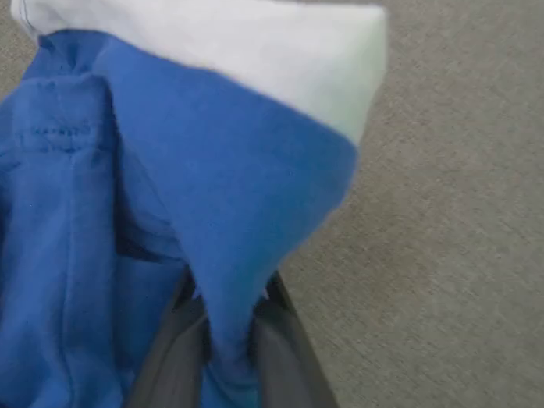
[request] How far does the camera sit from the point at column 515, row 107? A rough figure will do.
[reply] 23 centimetres
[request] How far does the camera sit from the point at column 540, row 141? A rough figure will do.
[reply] 23 centimetres
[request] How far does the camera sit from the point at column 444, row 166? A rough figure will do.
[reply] 21 centimetres
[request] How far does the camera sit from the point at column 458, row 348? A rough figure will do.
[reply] 19 centimetres
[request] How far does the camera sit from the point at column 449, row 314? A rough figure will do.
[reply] 19 centimetres
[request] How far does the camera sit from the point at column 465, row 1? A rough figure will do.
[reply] 25 centimetres
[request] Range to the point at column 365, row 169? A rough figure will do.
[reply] 20 centimetres
